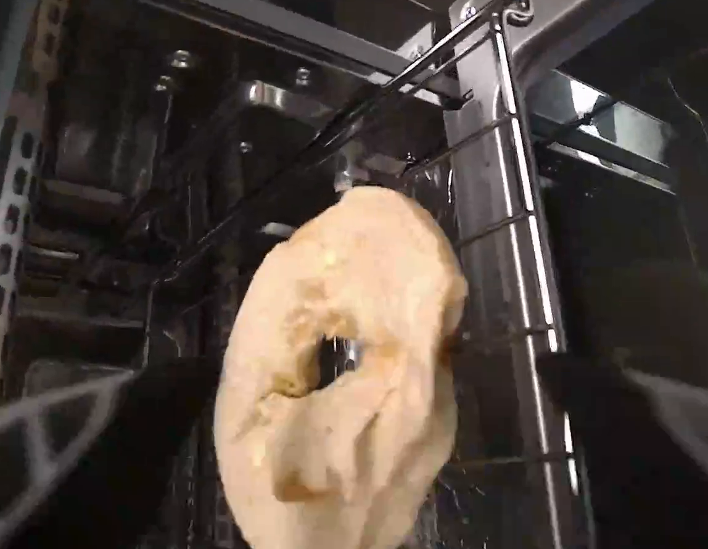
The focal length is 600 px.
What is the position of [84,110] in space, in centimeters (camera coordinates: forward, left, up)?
(22.0, 10.3, 6.0)

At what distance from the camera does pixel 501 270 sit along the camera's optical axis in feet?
0.661

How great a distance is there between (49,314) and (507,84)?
0.338 meters

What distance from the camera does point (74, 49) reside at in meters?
0.187

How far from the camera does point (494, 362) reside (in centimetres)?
19.7

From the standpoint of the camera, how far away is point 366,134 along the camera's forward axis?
24.6cm

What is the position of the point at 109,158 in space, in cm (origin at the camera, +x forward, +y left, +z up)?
(25.8, 10.7, 5.0)

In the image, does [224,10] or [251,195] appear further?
[251,195]

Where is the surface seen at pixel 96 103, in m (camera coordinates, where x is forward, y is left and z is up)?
(0.216, 0.096, 0.062)

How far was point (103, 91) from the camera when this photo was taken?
21.1 centimetres

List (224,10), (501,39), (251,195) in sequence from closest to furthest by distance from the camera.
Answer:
(224,10), (501,39), (251,195)

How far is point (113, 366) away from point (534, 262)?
1.081 feet

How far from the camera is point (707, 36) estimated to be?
0.605 feet

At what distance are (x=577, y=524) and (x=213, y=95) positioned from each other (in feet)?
0.620

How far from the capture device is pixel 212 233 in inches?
13.41

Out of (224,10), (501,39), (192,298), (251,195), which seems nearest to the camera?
(224,10)

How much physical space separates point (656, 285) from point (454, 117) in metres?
0.103

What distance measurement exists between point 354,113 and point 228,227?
129mm

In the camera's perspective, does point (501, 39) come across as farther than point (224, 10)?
Yes

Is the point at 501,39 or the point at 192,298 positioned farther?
the point at 192,298

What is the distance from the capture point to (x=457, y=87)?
238 millimetres

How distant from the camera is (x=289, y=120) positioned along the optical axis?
228mm

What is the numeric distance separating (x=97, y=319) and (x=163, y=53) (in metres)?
0.273
